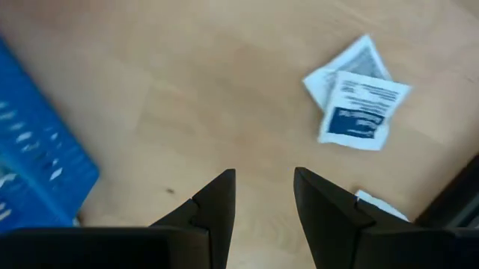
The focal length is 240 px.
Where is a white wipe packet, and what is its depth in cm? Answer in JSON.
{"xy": [367, 97], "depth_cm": 15.9}
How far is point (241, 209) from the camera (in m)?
0.20
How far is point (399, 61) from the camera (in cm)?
15.7
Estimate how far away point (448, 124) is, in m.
0.17
